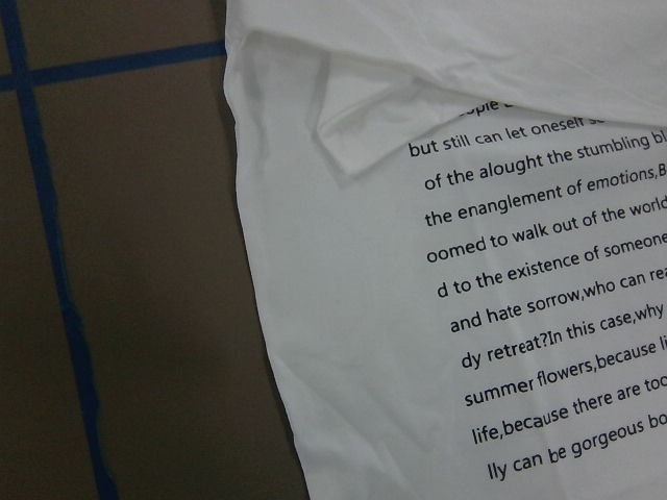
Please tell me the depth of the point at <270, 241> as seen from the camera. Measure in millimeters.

283

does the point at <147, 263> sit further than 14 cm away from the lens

yes

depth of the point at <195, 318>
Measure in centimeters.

27.5

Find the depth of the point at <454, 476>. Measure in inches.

11.2

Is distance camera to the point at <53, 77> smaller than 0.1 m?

no

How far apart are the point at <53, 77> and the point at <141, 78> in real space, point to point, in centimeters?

4.8

